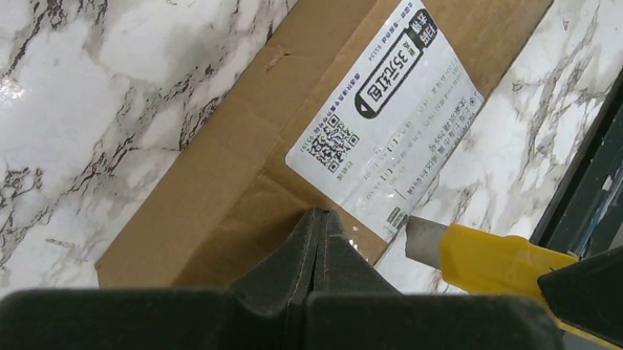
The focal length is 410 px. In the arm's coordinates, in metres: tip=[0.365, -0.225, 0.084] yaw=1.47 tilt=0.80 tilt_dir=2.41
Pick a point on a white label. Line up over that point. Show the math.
White label: pixel (376, 145)
Where the gripper would land: (253, 173)
Offset right in the image ≈ 0.023 m
Offset up in the image ≈ 0.025 m
Image right, in the arm's axes = (cos(yaw), sin(yaw)) = (cos(1.47), sin(1.47)) = (0.101, 0.995)
Image up, in the arm's axes = (-sin(yaw), cos(yaw)) = (-0.995, 0.101)
Move = offset right · image right + offset up · image up = 0.023 · (0.101, 0.995) + 0.025 · (-0.995, 0.101) = (-0.023, 0.025) m
Goal = tip + move = (0.365, -0.225) + (-0.023, 0.025) = (0.342, -0.200) m
Distance to move = √((-0.023)² + 0.025²) = 0.034 m
Lined up to begin with (within 0.02 m)? 0.034 ≥ 0.02, so no
